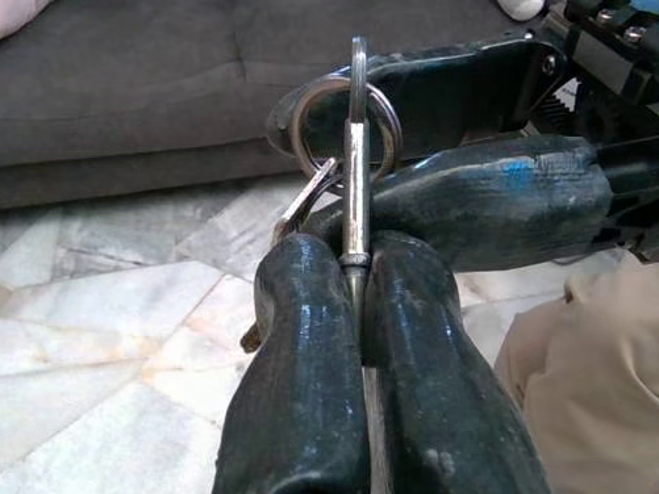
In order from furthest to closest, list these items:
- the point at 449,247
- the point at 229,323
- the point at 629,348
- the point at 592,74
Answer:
1. the point at 229,323
2. the point at 629,348
3. the point at 592,74
4. the point at 449,247

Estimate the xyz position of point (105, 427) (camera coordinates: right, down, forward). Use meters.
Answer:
(-0.407, 0.329, 0.958)

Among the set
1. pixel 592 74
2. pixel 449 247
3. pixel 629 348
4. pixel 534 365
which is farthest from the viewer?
pixel 534 365

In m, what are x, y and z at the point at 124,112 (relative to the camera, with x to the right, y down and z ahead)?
(-0.432, -0.284, 1.115)

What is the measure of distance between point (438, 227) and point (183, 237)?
4.050ft

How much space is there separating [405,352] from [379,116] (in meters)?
0.070

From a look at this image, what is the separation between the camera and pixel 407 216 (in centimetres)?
10.8

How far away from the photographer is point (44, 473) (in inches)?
35.52

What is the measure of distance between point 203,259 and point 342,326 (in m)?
1.205

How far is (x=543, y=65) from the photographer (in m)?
0.161

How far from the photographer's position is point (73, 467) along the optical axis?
911 millimetres

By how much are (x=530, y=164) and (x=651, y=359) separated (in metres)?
0.393

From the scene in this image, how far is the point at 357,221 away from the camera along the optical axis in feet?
0.321

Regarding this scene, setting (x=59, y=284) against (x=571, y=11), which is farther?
(x=59, y=284)

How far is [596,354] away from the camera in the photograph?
454mm

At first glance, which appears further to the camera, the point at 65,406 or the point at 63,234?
the point at 63,234

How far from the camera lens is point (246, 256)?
4.088 ft

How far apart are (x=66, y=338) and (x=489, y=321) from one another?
87.7 cm

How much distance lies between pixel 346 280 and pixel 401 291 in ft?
0.039

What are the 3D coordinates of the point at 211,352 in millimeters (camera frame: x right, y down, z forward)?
(-238, 212, 1066)

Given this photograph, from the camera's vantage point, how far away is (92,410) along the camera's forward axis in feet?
3.217

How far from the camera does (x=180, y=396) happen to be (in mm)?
1000

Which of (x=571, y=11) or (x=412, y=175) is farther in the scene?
(x=571, y=11)
